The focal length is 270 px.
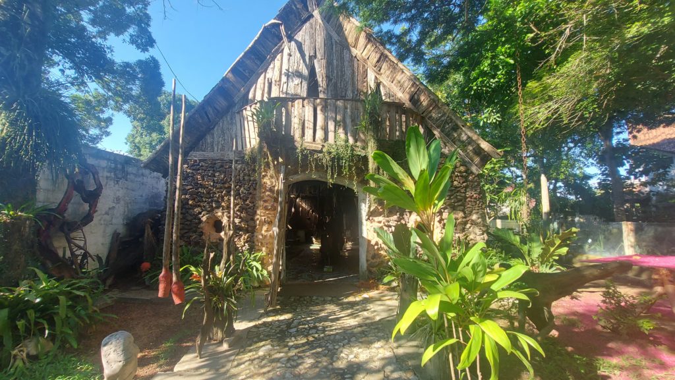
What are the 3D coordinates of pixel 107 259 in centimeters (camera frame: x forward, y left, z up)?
(600, 512, -156)

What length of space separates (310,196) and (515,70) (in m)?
7.88

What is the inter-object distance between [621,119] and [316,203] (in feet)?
36.4

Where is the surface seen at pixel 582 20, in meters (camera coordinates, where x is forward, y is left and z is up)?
(5.08, -4.62, 3.21)

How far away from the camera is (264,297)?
5.01 m

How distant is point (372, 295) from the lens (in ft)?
16.8

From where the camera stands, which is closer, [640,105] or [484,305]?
[484,305]

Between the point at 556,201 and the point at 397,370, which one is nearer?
the point at 397,370

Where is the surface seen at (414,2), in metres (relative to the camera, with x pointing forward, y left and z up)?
(6.35, -1.81, 4.42)

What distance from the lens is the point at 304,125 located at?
570 cm

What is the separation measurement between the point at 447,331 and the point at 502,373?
1.00m

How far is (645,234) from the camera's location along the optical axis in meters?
6.97

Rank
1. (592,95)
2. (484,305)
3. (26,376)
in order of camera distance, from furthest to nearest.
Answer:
(592,95), (26,376), (484,305)

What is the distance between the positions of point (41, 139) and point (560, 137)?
13684mm

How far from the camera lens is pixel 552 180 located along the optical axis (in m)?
16.4

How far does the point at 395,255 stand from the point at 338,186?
4706 mm

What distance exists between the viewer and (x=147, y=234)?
6.43 meters

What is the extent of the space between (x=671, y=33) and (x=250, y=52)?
7.87 meters

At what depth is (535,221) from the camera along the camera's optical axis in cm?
865

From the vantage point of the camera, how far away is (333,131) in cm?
570

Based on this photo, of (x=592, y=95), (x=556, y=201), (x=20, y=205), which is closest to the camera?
(x=20, y=205)

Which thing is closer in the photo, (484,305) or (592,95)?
(484,305)

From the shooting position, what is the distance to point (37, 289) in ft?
10.6
